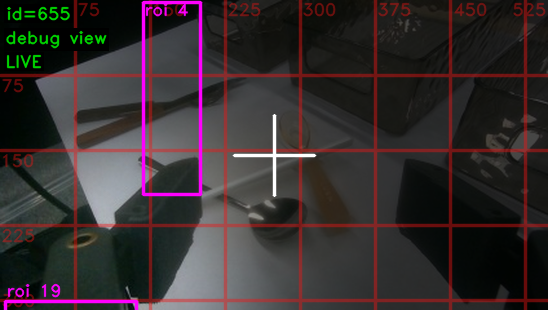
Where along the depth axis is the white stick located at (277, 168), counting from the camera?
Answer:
24.3 cm
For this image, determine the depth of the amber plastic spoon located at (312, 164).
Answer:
23.7 cm
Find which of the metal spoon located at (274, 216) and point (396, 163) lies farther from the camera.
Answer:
Point (396, 163)
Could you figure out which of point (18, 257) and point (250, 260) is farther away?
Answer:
Point (18, 257)
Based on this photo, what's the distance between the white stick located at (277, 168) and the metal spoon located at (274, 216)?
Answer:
5.8 cm
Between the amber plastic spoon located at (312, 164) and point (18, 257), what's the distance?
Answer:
32.8 cm
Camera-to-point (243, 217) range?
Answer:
21.9 cm
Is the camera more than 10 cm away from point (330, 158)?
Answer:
Yes
